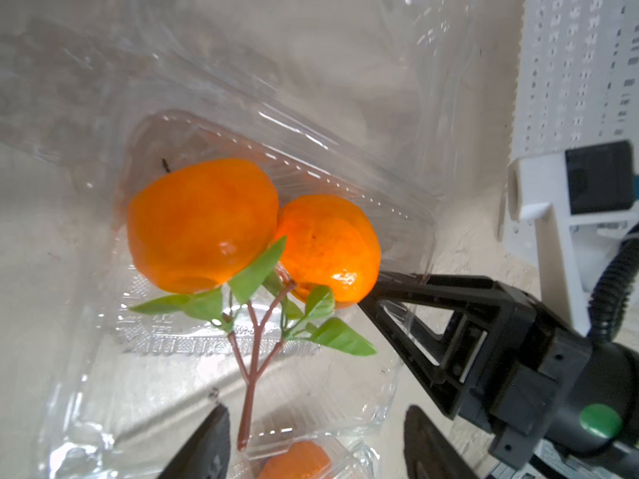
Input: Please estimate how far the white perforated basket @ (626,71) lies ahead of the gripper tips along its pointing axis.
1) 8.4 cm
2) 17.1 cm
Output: 2) 17.1 cm
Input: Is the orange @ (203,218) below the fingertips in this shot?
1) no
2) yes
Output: 1) no
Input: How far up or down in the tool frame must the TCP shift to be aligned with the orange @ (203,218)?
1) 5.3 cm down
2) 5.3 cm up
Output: 2) 5.3 cm up
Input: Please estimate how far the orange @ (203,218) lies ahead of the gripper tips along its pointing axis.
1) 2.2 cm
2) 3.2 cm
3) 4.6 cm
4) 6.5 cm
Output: 2) 3.2 cm
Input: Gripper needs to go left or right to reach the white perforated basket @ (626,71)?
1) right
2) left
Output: 1) right
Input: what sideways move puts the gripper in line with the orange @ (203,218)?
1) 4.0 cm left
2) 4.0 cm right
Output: 1) 4.0 cm left
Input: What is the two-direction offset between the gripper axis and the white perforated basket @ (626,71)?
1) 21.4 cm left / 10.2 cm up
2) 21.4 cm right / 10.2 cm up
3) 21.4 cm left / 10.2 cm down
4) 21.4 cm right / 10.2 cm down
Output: 2) 21.4 cm right / 10.2 cm up
